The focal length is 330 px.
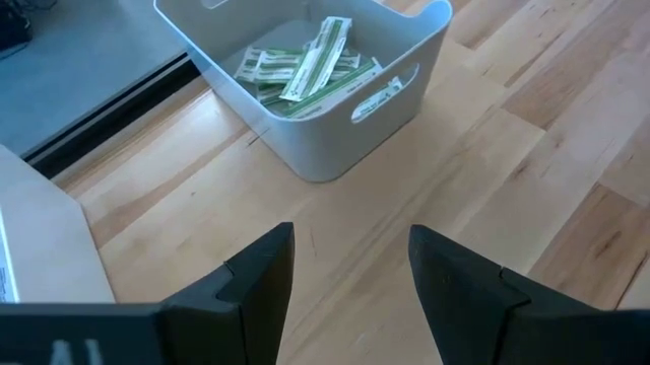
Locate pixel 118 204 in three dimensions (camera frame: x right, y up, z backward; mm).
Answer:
(-168, -15, -262)

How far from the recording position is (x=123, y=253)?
239mm

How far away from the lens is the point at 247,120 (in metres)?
0.265

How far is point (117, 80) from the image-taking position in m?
1.817

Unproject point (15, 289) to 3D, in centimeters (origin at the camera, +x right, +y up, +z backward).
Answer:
(-13.9, -4.6, -14.5)

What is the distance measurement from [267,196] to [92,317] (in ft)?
0.709

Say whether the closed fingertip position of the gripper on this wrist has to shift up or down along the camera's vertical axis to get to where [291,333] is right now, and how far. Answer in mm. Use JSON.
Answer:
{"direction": "down", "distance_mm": 70}

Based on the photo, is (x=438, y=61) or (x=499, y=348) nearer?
(x=499, y=348)

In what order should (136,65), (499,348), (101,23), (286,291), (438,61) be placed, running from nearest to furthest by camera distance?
(499,348)
(286,291)
(438,61)
(136,65)
(101,23)

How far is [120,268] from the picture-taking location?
9.18 inches

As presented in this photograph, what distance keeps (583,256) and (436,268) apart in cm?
17.4

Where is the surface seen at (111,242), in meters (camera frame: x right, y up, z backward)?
(-0.162, -0.043, -0.245)

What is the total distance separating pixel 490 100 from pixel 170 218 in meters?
0.270

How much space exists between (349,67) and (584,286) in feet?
0.737

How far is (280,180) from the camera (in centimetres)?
25.4

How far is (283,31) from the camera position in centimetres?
33.6

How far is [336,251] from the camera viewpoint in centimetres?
22.0

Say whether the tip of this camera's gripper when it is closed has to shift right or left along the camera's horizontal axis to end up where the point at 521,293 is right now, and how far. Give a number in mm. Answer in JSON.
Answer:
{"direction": "right", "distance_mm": 27}

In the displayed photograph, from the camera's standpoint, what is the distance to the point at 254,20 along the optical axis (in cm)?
32.1

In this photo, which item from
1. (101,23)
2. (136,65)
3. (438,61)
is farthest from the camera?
(101,23)

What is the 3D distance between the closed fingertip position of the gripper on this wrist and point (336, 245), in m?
0.115

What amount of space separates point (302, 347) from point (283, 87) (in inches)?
8.02

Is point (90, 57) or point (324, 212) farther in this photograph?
point (90, 57)

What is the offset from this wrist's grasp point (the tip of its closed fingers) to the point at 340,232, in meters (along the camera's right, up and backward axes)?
(-0.001, -0.013, -0.117)

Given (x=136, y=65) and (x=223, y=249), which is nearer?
(x=223, y=249)

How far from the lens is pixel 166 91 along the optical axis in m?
0.314

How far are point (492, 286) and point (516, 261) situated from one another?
0.163 metres
